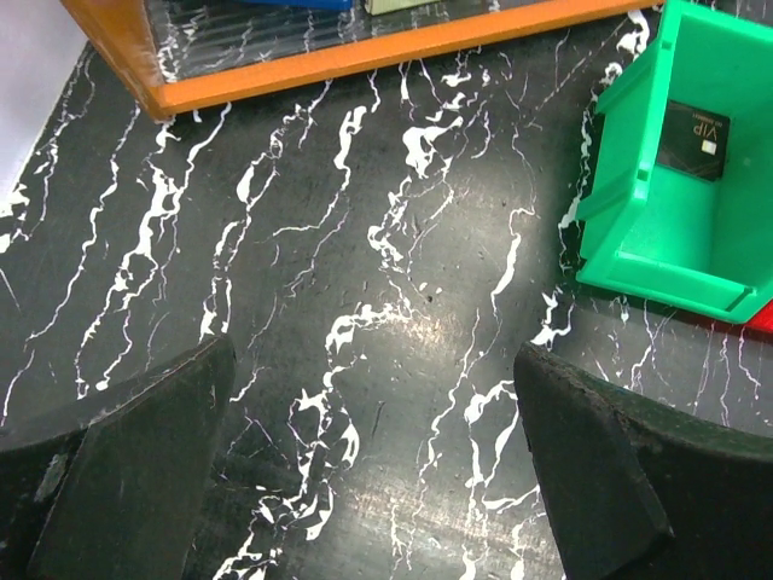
If the end effector travels 24 centimetres straight along where it's pointed, does it stop short of the green bin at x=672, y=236? Return a boolean.
false
hmm, the black VIP card... left of my hand or right?
In this image, the black VIP card sits on the gripper's right.
Is the green bin positioned to the left or right of the gripper in this frame?
To line up with the green bin, the gripper must shift right.
Along the gripper's pointing direction, how far is the fingertip plane from the black VIP card?
Measured along the approach axis, the fingertips are short of the black VIP card by 24.7 centimetres.
